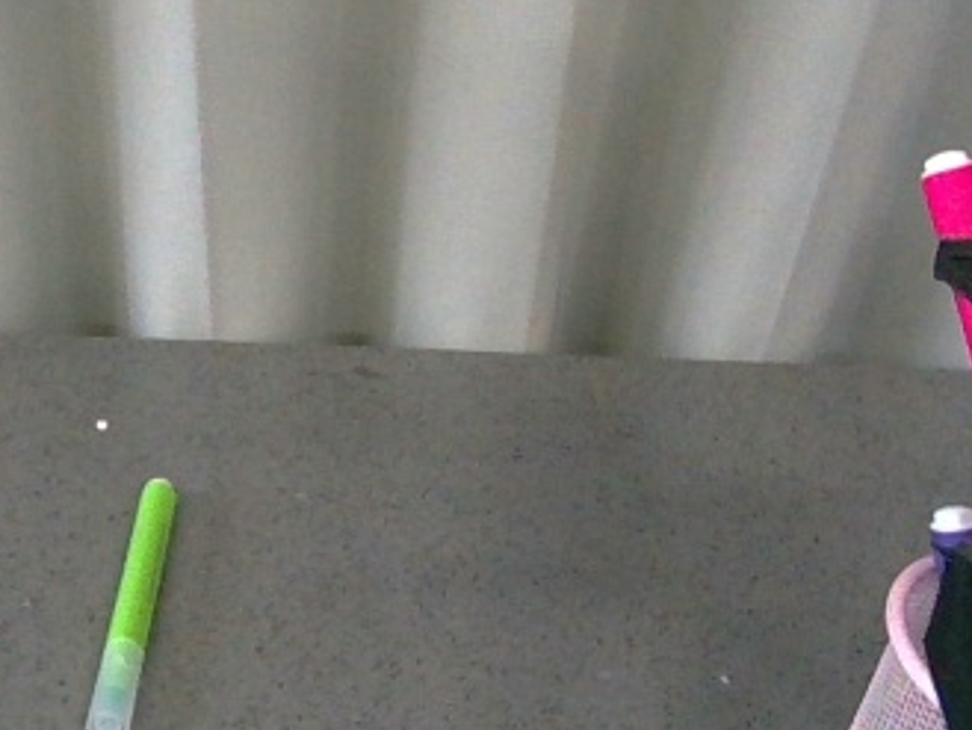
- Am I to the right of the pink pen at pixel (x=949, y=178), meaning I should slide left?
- no
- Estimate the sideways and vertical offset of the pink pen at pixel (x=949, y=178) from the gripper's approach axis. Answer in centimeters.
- right: 15.4 centimeters, down: 4.8 centimeters
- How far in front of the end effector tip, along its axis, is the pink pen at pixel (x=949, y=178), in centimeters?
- approximately 21.2 centimeters
